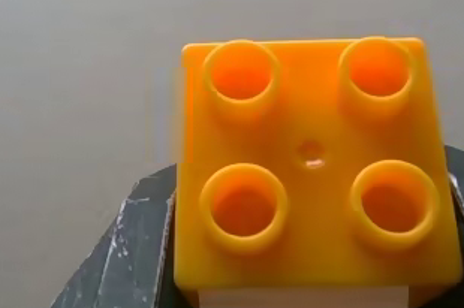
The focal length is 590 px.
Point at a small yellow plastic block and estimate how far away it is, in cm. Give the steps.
Location: (316, 207)
Edges: (176, 185), (446, 179)
Apparent size = sqrt((446 - 176)^2 + (185 - 179)^2) = 270 px
Physical size ≈ 3.3 cm
Depth = focal length * physical size / apparent size = 590 * 3.3 / 270 = 7.2 cm
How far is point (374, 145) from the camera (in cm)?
7.4
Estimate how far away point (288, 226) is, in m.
0.070
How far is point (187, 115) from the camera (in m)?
0.076
